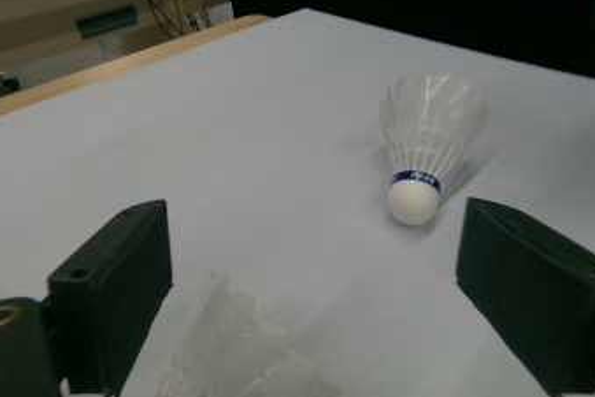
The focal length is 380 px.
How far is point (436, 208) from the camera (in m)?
0.196
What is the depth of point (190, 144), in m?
0.274
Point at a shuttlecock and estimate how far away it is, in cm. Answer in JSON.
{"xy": [432, 106], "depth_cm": 20.6}
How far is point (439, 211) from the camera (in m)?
0.212
